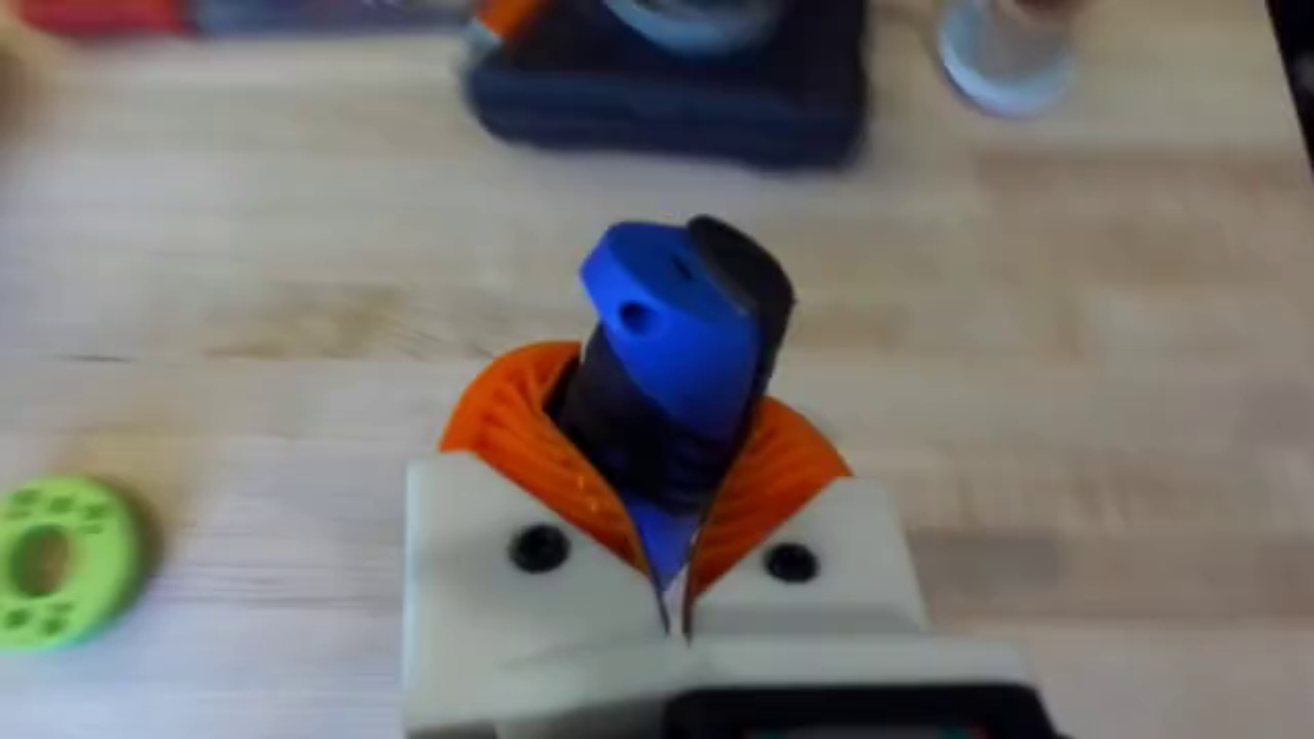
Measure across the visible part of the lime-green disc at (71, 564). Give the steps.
True size ≈ 8.2 cm
Edge pixels: (71, 479), (71, 641)
Size in the image = 641 − 479 = 162 px
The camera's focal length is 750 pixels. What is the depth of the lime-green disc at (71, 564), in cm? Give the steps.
Depth = focal length × true size / size in the image = 750 × 8.2 / 162 = 38.0 cm
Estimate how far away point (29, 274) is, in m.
0.447
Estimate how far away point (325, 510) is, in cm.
41.2
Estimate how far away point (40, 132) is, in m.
0.471
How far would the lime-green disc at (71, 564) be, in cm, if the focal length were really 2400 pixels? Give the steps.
Depth = focal length × true size / size in the image = 2400 × 8.2 / 162 = 121.5 cm
